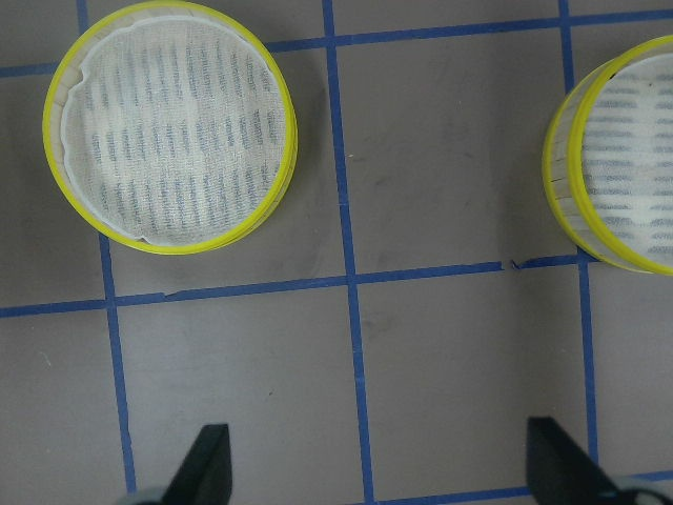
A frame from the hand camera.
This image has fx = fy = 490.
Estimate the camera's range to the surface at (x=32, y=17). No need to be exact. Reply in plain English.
0.47 m or so.
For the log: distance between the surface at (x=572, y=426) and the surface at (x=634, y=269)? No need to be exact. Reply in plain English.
Estimated: 0.18 m.
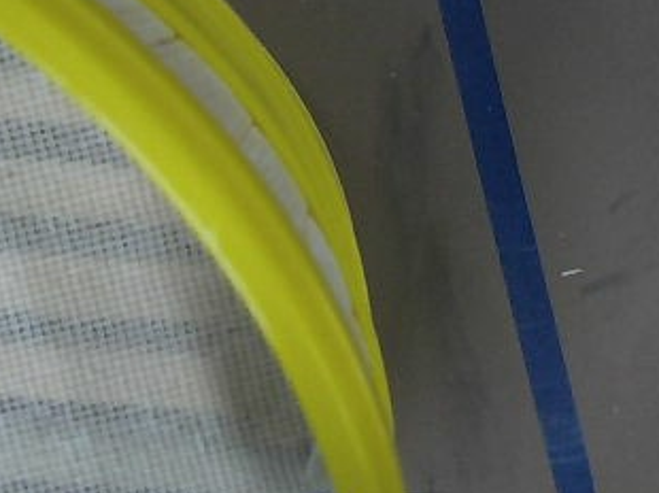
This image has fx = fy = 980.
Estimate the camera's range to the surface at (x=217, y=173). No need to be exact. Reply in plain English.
0.11 m or so.
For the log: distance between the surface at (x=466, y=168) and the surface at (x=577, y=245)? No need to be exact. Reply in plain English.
Estimated: 0.03 m.
